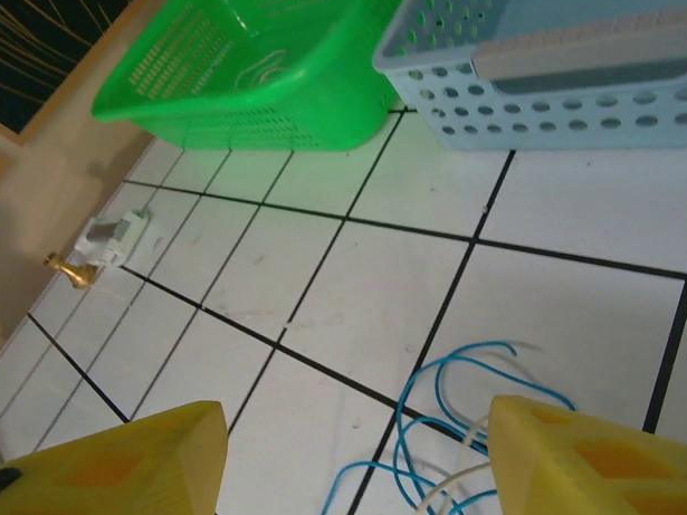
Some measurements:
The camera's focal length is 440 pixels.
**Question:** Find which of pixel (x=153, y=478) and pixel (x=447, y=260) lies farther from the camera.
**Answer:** Pixel (x=447, y=260)

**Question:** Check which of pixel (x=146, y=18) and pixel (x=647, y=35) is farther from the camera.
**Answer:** Pixel (x=146, y=18)

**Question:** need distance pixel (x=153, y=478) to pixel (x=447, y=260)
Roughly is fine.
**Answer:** 8 in

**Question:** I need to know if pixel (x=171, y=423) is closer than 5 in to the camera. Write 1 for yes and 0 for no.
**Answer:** 1

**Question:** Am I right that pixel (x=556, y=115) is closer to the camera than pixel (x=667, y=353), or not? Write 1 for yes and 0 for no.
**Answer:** 0

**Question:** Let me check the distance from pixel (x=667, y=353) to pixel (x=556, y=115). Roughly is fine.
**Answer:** 5 in

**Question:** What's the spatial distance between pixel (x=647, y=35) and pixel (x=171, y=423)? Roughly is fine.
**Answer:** 8 in

